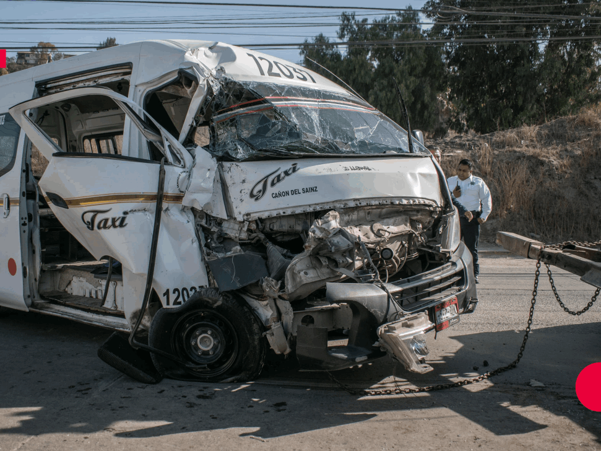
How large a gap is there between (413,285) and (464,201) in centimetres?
398

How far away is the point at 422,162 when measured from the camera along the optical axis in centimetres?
488

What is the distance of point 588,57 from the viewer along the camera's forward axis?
20.9 meters

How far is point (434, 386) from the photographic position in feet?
13.6

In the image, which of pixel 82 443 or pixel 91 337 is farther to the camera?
pixel 91 337

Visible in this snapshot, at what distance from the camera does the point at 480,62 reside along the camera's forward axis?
22.3 meters

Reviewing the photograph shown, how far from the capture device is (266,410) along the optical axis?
12.1ft

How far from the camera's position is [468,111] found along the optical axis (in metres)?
23.6

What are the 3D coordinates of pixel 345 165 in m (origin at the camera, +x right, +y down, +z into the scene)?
(0.36, -0.48, 4.32)

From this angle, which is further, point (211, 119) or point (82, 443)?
point (211, 119)

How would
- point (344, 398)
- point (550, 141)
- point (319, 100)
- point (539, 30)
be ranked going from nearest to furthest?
1. point (344, 398)
2. point (319, 100)
3. point (550, 141)
4. point (539, 30)

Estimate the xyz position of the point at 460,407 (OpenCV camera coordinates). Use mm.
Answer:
(1113, 1270, 3775)

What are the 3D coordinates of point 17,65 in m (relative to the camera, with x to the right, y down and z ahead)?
(-17.69, -9.97, 32.64)

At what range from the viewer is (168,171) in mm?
4238

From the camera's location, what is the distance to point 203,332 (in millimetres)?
4208

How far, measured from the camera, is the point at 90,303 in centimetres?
543

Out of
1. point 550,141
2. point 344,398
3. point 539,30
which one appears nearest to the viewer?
point 344,398

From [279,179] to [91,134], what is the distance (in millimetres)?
3897

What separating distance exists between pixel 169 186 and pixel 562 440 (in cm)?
320

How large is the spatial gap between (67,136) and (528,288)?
685cm

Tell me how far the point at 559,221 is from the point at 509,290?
23.5ft

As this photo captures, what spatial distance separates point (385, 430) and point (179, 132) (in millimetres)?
2970

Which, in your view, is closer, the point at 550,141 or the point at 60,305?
the point at 60,305
